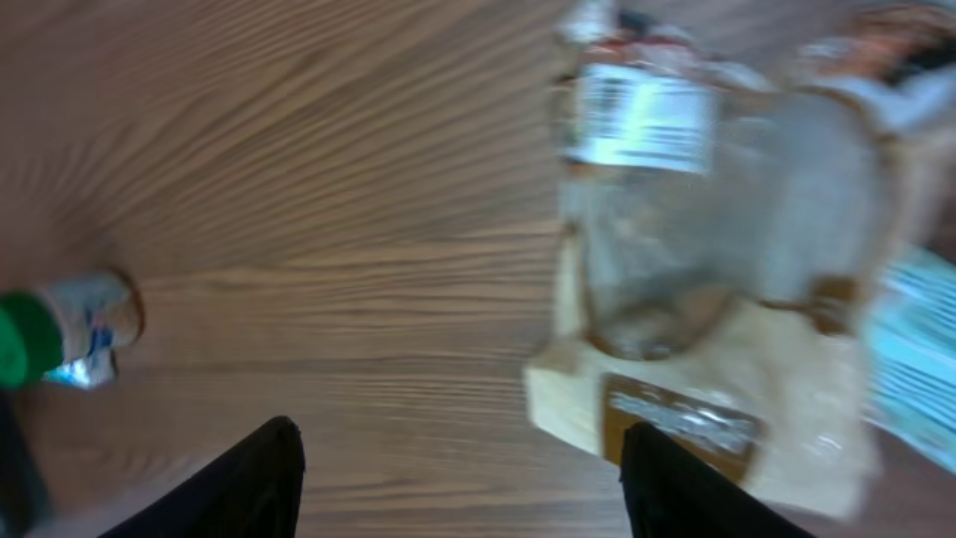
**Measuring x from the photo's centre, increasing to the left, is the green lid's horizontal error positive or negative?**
Positive

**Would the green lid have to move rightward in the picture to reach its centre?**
Yes

